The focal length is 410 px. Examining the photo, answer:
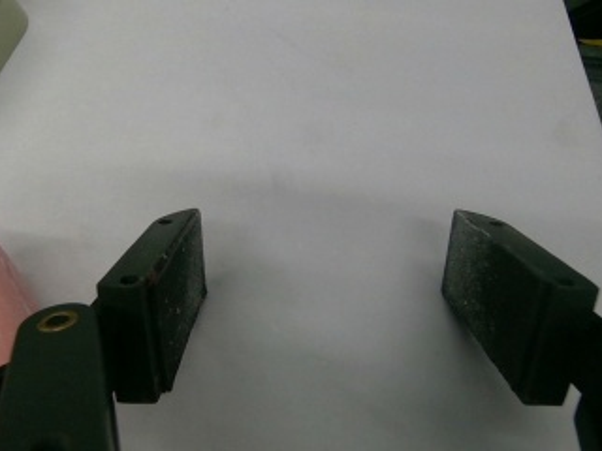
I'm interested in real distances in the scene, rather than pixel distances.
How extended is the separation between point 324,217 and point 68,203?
0.074 metres

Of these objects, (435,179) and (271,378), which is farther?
(435,179)

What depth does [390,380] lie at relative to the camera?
9.8cm

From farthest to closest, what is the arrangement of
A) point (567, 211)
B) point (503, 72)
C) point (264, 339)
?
point (503, 72)
point (567, 211)
point (264, 339)

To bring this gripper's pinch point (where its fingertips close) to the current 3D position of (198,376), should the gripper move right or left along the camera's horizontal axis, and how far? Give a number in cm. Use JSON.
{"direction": "left", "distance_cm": 3.0}

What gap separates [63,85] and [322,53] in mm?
92

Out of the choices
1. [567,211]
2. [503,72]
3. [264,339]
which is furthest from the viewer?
[503,72]

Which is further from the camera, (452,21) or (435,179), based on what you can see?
(452,21)

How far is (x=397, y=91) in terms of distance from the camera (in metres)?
0.141

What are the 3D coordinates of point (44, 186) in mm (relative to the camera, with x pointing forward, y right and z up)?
(119, -77, 12)

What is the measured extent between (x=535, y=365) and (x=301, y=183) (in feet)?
0.250

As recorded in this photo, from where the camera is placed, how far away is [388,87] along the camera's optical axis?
0.467 ft

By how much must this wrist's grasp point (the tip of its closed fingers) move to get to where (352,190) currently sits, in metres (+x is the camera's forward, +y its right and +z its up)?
(0.009, 0.009, 0.017)

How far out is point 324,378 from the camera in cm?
9.7

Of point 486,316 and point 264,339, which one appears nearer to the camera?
point 486,316

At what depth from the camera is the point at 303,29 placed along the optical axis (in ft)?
0.510

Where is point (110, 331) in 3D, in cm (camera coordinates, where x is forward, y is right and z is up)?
(6.3, -3.0, -1.7)

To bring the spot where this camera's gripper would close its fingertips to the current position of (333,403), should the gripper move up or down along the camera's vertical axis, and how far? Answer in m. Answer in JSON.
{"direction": "down", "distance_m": 0.035}

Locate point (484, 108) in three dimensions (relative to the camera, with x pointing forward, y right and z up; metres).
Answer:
(0.139, 0.062, 0.040)

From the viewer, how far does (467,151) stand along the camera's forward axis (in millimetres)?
130

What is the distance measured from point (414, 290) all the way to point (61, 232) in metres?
0.099

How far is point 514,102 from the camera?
14.1 cm

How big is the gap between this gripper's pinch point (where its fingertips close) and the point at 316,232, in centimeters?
0.6

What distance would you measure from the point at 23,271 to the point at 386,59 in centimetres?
13.5

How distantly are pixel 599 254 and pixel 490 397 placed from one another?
0.054 m

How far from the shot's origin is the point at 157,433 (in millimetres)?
90

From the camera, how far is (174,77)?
142mm
